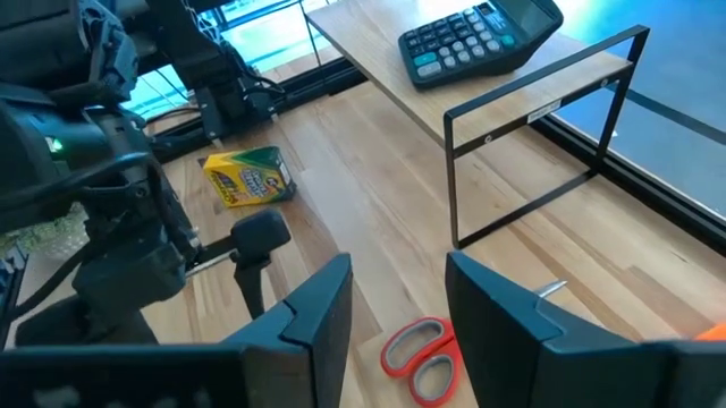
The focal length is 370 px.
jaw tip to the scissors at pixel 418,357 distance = 10 in
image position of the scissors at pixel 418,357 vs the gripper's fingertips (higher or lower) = lower
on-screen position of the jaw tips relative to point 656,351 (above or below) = above
